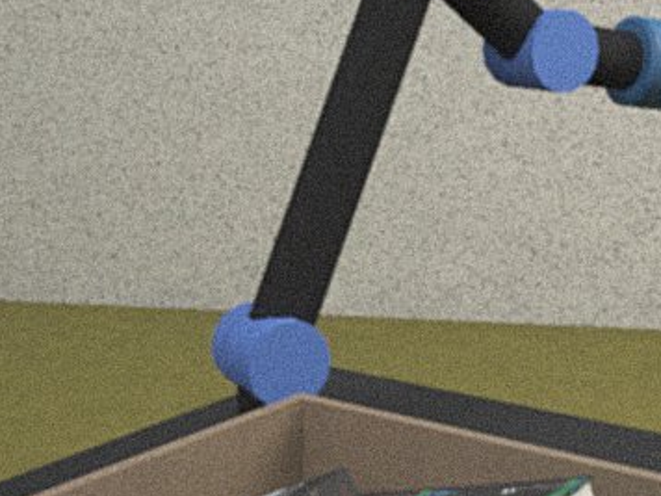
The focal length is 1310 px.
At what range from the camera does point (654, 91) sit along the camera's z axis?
85.9cm

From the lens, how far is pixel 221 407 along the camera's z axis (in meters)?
1.069

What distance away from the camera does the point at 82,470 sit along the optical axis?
93.3 cm

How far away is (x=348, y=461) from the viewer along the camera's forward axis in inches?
26.90
